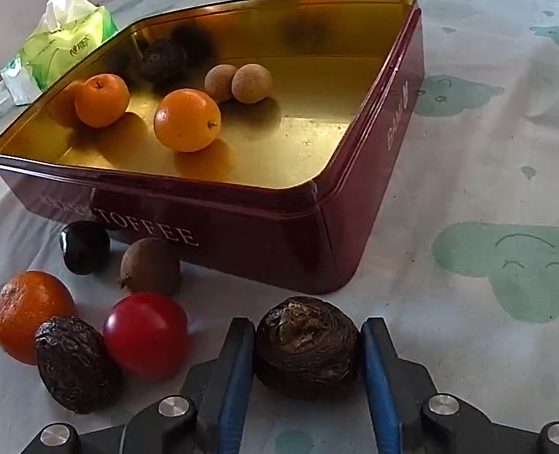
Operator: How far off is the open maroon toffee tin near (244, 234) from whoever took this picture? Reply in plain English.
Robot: It's about 13.1cm away.
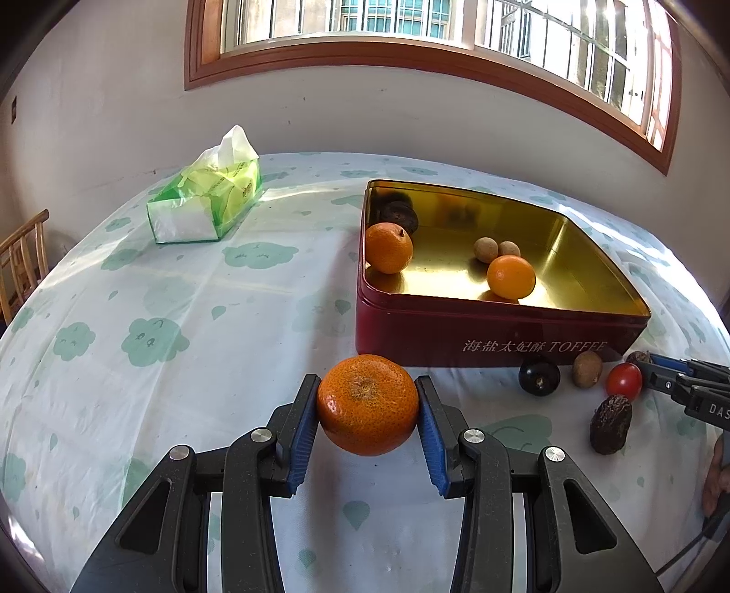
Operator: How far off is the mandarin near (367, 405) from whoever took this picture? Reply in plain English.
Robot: It's about 9.4cm away.
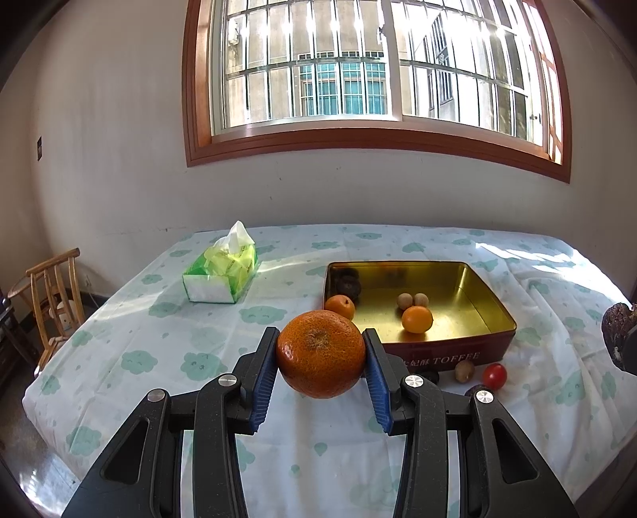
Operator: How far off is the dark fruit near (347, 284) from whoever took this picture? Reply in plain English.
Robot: It's about 36.6cm away.
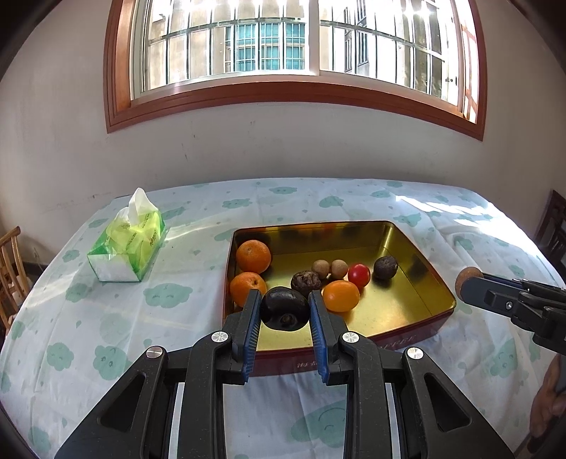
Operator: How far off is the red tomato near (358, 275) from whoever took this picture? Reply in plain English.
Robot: It's about 25.0cm away.
